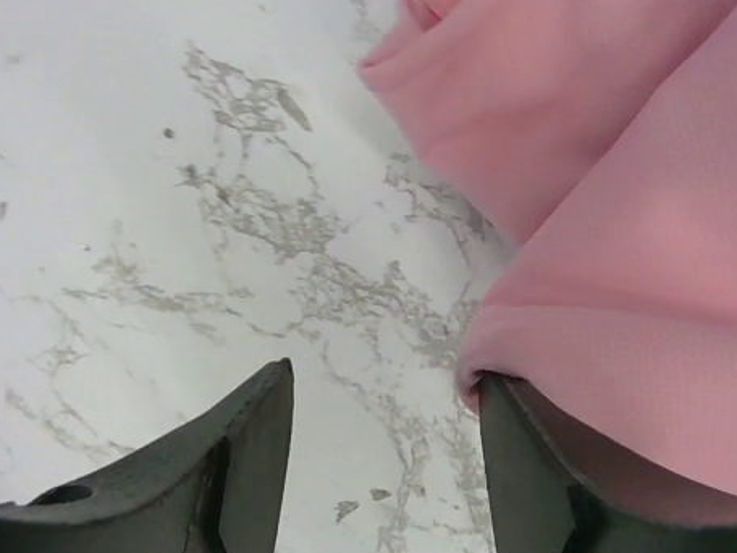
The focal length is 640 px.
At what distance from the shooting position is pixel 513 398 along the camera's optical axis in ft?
0.375

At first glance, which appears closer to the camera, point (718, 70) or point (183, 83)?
point (718, 70)

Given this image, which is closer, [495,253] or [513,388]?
[513,388]

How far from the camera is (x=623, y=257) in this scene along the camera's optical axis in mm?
146

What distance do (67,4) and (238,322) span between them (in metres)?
0.152

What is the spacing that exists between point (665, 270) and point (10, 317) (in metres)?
0.333

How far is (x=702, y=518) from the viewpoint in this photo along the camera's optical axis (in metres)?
0.059

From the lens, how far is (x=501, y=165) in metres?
0.176

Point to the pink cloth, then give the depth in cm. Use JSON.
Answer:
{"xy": [673, 196], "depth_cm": 14.0}

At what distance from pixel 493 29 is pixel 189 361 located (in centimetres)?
19.6

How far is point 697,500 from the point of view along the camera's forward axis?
0.067 m

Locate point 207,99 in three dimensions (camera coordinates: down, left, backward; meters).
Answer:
(-0.068, 0.062, -0.248)

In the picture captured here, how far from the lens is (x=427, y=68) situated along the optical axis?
6.52 inches

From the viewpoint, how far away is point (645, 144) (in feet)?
0.482

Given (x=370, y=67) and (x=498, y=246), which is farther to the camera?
(x=498, y=246)

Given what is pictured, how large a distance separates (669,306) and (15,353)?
0.340 meters

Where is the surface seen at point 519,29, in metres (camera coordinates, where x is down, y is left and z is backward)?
(-0.065, -0.040, -0.166)

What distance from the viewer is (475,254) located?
0.210m
